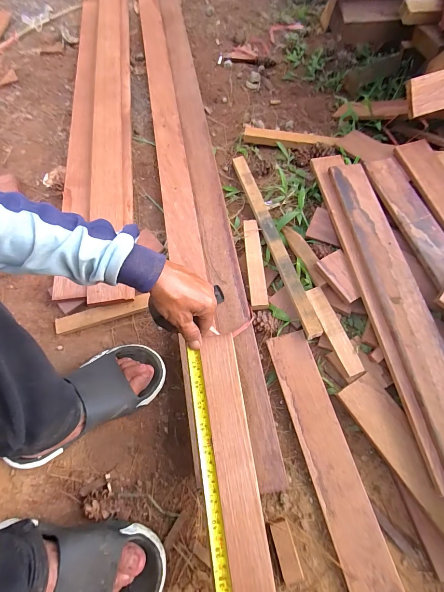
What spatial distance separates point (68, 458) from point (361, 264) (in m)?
0.571

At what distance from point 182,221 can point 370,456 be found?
51.1 centimetres

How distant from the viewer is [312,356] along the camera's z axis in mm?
457

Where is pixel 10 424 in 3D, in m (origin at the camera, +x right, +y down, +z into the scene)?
(-0.218, 0.132, 0.289)

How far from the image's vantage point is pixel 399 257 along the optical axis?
480mm

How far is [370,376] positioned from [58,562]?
1.573 feet

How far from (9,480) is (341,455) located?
491mm

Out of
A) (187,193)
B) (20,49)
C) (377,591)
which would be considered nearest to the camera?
(377,591)

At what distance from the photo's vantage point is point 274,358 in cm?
45.8

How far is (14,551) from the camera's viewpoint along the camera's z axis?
0.319 m

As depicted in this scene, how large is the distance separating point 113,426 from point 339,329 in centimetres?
39.8

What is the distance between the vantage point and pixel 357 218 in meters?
0.511

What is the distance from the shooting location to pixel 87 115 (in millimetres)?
678

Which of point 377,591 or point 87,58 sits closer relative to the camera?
point 377,591

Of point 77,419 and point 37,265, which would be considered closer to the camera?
point 37,265

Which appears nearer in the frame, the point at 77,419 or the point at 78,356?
the point at 77,419

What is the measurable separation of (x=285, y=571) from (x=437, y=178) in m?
0.702

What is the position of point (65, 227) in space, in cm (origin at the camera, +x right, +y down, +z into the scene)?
(-16.0, -7.0, 28.7)

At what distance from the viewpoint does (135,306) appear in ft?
1.673

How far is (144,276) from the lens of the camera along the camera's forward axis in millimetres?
302

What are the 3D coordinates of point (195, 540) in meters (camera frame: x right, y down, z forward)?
(-0.036, 0.336, 0.386)

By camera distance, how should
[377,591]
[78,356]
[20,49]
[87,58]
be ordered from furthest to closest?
[20,49]
[87,58]
[78,356]
[377,591]

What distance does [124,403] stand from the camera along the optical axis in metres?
0.421
